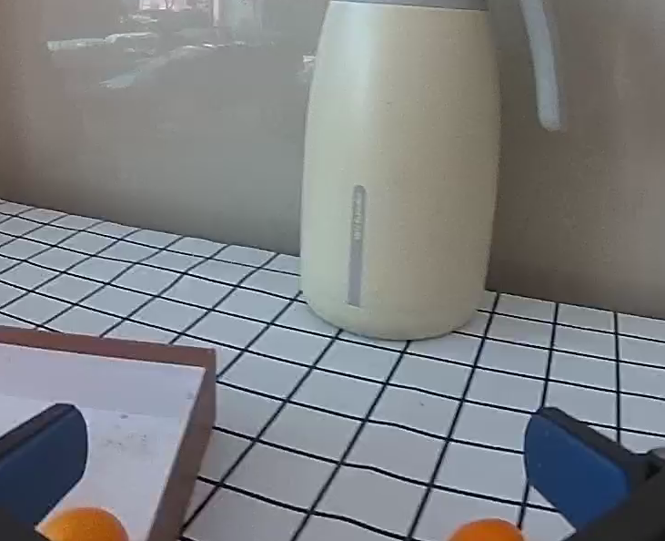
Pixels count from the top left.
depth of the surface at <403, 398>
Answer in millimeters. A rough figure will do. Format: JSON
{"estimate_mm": 391}
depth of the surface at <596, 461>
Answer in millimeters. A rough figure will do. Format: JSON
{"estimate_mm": 106}
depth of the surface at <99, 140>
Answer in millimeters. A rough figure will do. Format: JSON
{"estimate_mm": 656}
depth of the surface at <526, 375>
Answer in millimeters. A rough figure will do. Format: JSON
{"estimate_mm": 416}
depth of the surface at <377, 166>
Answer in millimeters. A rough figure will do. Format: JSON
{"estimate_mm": 407}
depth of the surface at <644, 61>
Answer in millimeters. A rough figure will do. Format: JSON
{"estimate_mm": 454}
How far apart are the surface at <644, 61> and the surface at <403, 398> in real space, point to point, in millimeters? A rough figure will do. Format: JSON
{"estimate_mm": 306}
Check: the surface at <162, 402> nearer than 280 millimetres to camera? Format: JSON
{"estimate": false}
